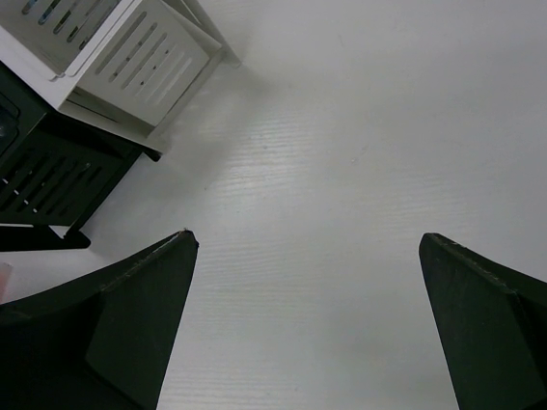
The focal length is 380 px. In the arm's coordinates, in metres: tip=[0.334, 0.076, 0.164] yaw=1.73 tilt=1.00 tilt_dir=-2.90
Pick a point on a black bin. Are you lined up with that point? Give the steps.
Black bin: at (61, 164)
Where the gripper would land if lowered vertically: (335, 241)
Offset right in the picture ≈ -0.185 m
Offset up in the picture ≈ 0.054 m
Picture right, in the arm's axes = (cos(yaw), sin(yaw)) = (cos(1.73), sin(1.73)) = (-0.159, 0.987)
Picture up, in the arm's axes = (-sin(yaw), cos(yaw)) = (-0.987, -0.159)
Move = offset right × picture right + offset up × picture up = -0.185 × (-0.159, 0.987) + 0.054 × (-0.987, -0.159) = (-0.024, -0.191) m
New position = tip + move = (0.334, 0.076) + (-0.024, -0.191) = (0.310, -0.115) m
Length of the move = √((-0.024)² + (-0.191)²) = 0.193 m
Lined up (within 0.02 m)? 0.193 ≥ 0.02, so no
